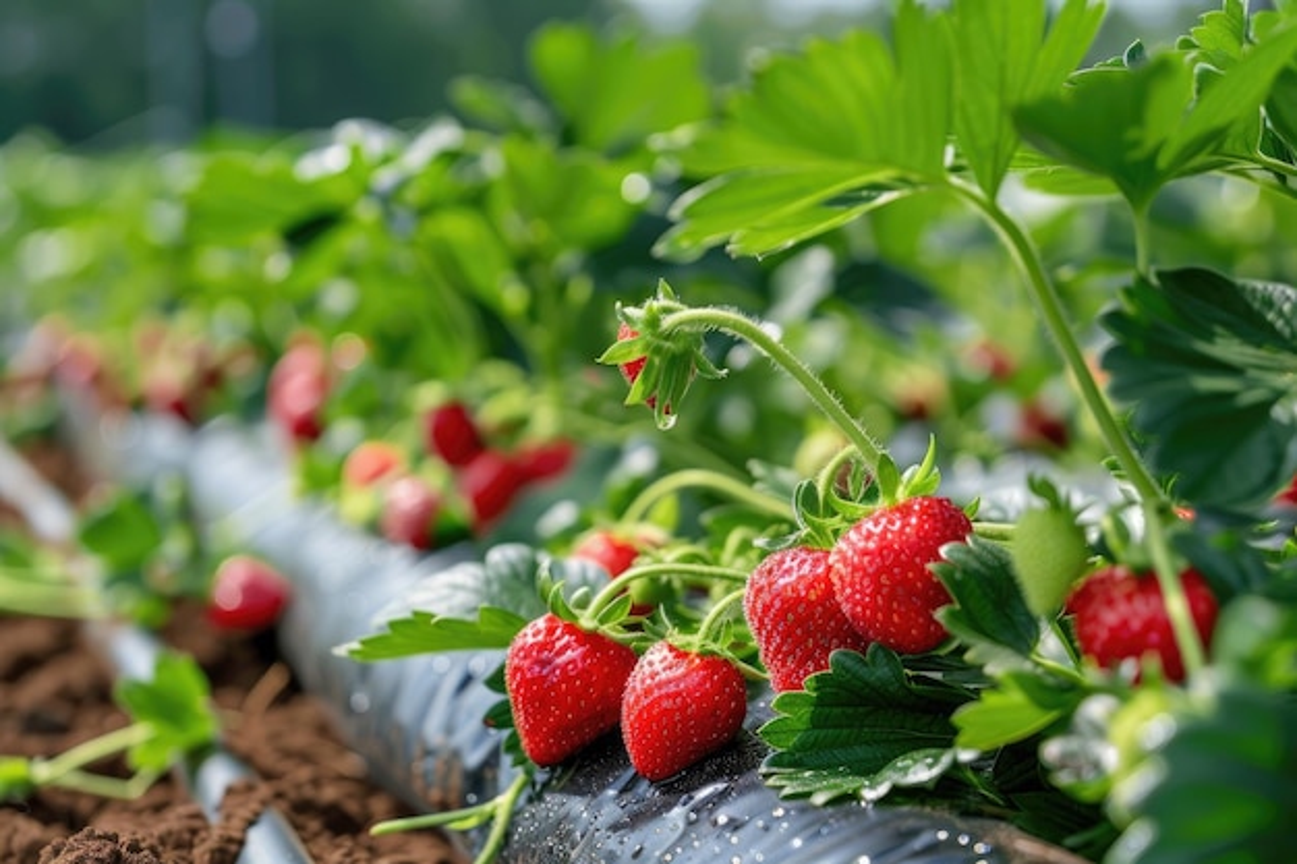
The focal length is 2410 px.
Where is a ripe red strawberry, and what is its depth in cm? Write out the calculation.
Pixel: (898, 572)
Opposite edges: (877, 641), (918, 498)
Apparent size = sqrt((918 - 877)**2 + (641 - 498)**2) = 149 px
Actual size ~ 3.5 cm
Depth = focal length * actual size / apparent size = 2410 * 3.5 / 149 = 56.6 cm
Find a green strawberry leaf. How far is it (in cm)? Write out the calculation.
Pixel: (860, 728)
Opposite edges: (765, 759), (968, 697)
Apparent size = sqrt((968 - 765)**2 + (759 - 697)**2) = 212 px
Actual size ~ 5.2 cm
Depth = focal length * actual size / apparent size = 2410 * 5.2 / 212 = 59.1 cm
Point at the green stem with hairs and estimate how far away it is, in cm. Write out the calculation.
Pixel: (1103, 413)
Opposite edges: (962, 185), (1202, 661)
Apparent size = sqrt((1202 - 962)**2 + (661 - 185)**2) = 533 px
Actual size ~ 12.2 cm
Depth = focal length * actual size / apparent size = 2410 * 12.2 / 533 = 55.2 cm
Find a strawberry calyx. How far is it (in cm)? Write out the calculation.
Pixel: (659, 355)
Opposite edges: (659, 280), (672, 425)
Apparent size = sqrt((672 - 659)**2 + (425 - 280)**2) = 146 px
Actual size ~ 3.6 cm
Depth = focal length * actual size / apparent size = 2410 * 3.6 / 146 = 59.4 cm
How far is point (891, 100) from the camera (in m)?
0.553
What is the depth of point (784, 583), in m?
0.599
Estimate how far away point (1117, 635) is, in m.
0.518
